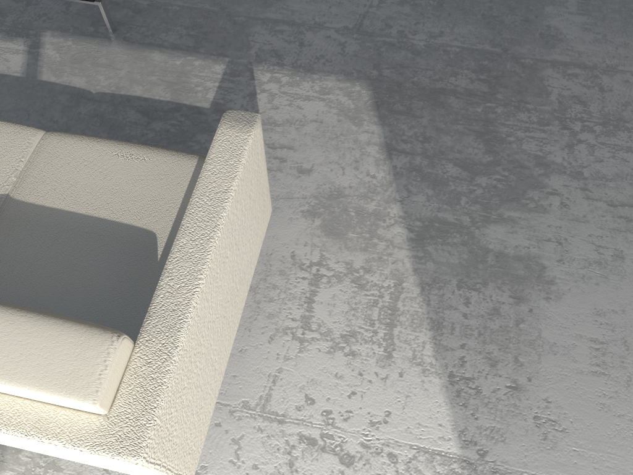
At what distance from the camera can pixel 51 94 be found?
2115mm

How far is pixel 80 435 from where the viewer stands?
0.94 metres

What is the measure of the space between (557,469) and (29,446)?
4.27ft

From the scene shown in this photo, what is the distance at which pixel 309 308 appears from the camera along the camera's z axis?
5.55ft

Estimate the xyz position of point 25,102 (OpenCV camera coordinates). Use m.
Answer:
(-1.11, -0.52, 2.09)

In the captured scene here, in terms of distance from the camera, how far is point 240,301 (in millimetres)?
1456

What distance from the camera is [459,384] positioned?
5.18 ft

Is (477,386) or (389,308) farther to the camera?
(389,308)

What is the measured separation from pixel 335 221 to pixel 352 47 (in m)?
0.84

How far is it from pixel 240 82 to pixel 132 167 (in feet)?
2.67

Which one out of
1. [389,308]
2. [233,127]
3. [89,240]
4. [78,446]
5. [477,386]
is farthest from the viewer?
[389,308]

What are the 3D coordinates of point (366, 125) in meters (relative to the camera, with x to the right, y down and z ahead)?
(0.19, -0.42, 2.05)

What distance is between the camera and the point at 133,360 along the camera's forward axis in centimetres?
101

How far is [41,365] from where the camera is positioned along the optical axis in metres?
0.94

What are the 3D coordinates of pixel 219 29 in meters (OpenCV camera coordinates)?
(-0.41, -0.87, 2.30)

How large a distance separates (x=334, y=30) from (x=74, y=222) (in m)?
1.41

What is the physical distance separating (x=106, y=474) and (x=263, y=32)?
1734mm

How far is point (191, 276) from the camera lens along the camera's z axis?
1.09m

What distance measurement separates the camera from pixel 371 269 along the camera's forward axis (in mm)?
1757

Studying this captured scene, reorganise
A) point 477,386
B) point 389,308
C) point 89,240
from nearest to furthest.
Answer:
point 89,240 → point 477,386 → point 389,308

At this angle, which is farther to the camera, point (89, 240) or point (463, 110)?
point (463, 110)

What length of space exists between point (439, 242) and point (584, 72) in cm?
102
